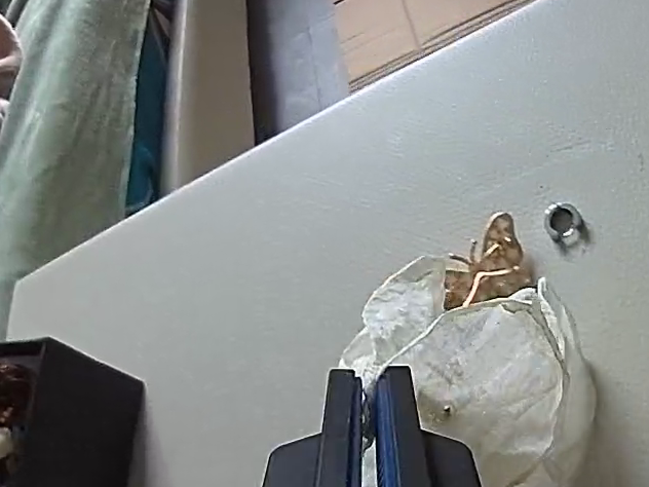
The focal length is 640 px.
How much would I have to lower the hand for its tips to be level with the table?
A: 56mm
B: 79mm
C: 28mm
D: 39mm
B
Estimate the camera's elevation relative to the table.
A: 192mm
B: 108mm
A
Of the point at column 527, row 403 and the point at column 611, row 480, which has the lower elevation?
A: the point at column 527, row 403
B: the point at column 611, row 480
B
